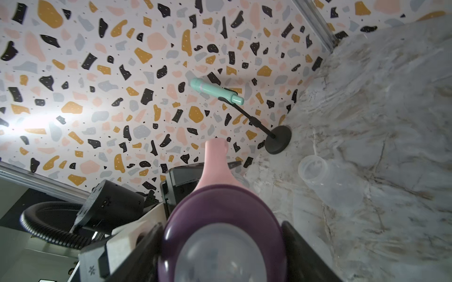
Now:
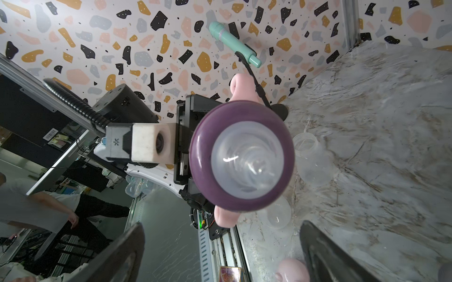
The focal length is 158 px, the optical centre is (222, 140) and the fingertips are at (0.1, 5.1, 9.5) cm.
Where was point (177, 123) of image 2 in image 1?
[164, 203]
